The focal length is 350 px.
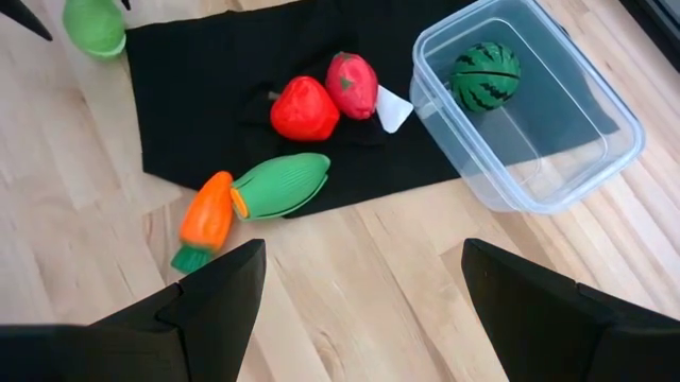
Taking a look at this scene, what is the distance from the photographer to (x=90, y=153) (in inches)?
12.92

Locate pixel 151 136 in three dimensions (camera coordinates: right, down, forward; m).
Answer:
(-0.178, -0.056, 0.330)

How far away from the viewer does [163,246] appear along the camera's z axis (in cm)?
31.2

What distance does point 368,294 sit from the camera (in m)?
0.312

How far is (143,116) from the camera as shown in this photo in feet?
1.102

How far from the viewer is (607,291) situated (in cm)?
32.8

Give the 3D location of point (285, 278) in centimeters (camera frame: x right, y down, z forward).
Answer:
(-4.6, 7.6, 31.1)

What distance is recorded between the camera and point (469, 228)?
13.04 inches

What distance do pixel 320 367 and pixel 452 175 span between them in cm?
21.6

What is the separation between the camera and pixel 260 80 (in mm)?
343

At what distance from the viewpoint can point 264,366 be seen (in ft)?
0.963

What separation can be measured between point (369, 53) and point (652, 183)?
32.3cm

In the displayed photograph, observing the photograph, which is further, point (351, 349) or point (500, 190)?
point (351, 349)

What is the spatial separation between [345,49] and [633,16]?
34.0cm

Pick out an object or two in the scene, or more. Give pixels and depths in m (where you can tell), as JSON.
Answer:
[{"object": "clear tupperware", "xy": [531, 117]}, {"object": "dark-green striped ball", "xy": [483, 73], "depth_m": 0.295}]

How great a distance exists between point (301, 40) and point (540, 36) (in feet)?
0.707

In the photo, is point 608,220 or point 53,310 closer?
point 53,310

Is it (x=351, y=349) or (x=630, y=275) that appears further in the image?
(x=630, y=275)
